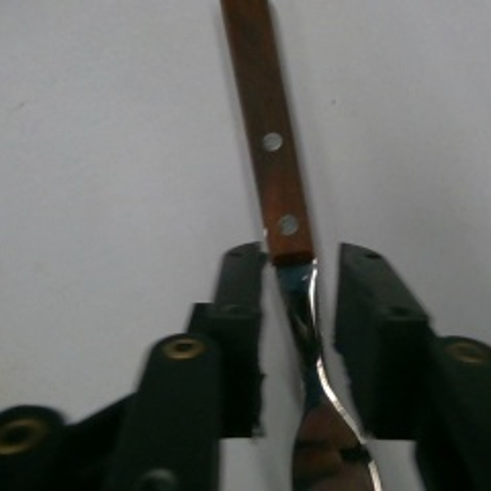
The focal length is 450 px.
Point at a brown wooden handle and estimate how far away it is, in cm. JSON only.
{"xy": [248, 25], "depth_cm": 13.0}
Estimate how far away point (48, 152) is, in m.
0.15
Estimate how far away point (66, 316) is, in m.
0.13
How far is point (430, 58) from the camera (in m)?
0.15
